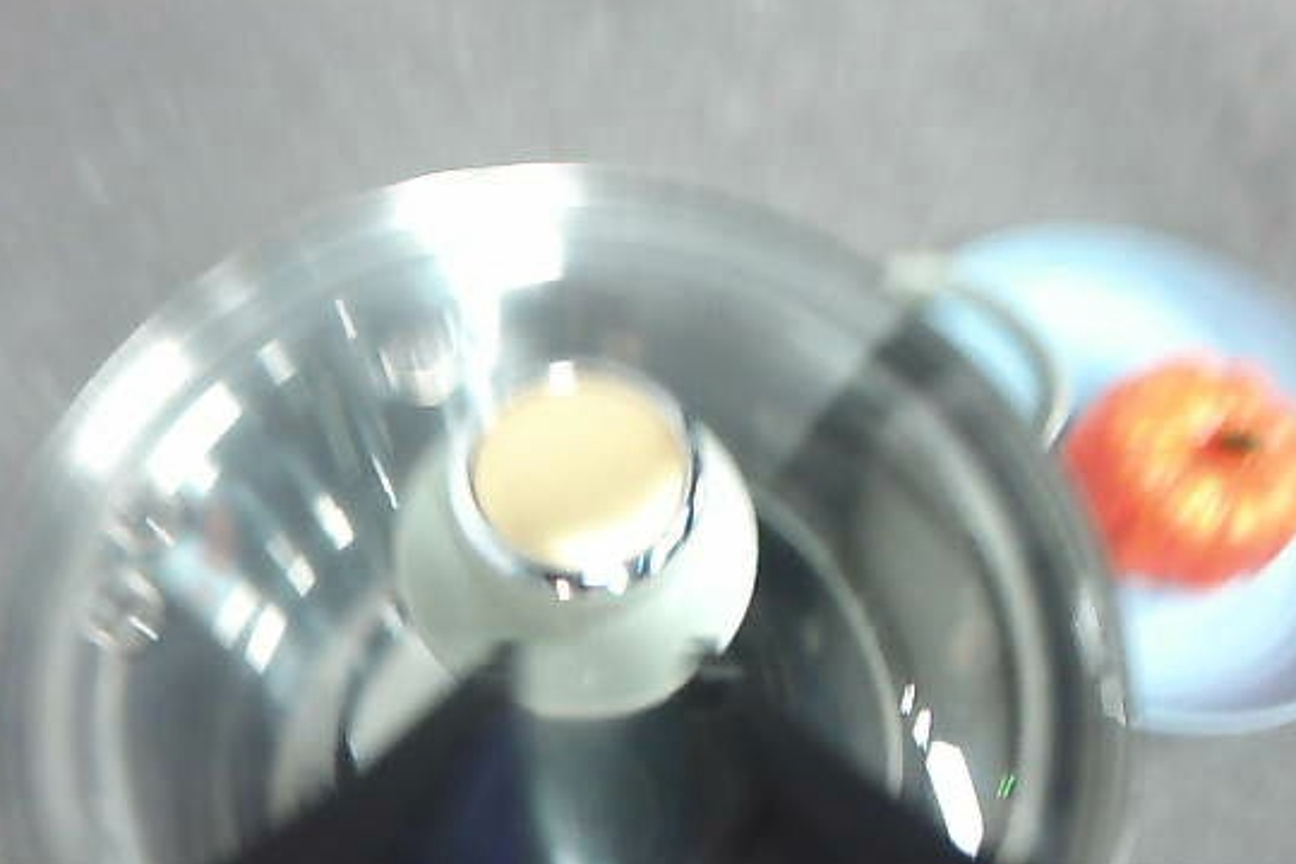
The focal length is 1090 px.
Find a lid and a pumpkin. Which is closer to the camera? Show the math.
Lid: at (601, 430), depth ≈ 19.2 cm
Pumpkin: at (1198, 466), depth ≈ 35.4 cm
Comparison: 19.2 < 35.4
Answer: lid
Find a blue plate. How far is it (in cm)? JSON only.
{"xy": [1256, 651], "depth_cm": 37.9}
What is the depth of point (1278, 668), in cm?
37.2
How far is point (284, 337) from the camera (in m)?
0.279
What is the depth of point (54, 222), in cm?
46.6
